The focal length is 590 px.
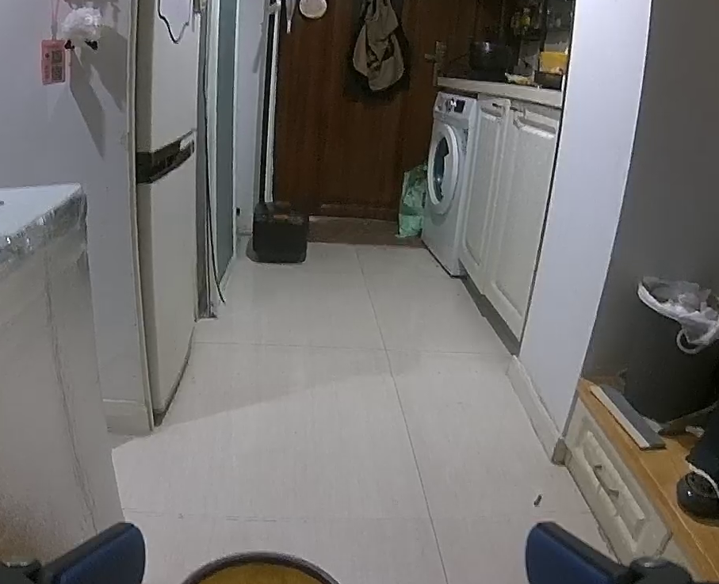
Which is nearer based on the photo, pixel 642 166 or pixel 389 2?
pixel 642 166

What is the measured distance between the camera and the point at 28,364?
517 mm

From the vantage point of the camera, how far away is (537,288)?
5.663 ft

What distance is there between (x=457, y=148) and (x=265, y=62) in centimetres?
111.5

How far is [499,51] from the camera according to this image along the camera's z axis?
2.80 m

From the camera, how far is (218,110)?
1948 millimetres

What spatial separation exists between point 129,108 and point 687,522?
4.513 ft

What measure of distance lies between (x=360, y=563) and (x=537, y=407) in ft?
2.50

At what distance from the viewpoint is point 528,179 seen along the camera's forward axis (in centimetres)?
187.4

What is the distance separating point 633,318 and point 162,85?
4.026ft

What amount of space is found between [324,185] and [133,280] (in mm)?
2164

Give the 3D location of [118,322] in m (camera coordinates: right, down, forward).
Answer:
(-0.570, 0.059, 1.322)

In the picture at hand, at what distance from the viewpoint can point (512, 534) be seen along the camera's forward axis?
1.21 m

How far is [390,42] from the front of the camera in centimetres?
308.9

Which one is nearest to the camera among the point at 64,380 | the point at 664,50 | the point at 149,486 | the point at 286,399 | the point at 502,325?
the point at 64,380

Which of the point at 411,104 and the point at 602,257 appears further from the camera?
the point at 411,104

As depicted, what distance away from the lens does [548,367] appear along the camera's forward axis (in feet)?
5.19

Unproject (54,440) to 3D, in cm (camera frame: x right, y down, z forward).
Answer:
(-33.8, 15.5, 57.5)

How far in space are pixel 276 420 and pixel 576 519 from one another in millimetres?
823

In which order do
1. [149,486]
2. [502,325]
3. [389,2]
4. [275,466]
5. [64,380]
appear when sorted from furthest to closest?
[389,2] > [502,325] > [275,466] > [149,486] > [64,380]

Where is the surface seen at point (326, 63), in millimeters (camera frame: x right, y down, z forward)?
(-174, -1270, 3100)

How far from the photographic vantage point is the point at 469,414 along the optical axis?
1656 mm

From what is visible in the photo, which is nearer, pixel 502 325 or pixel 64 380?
pixel 64 380
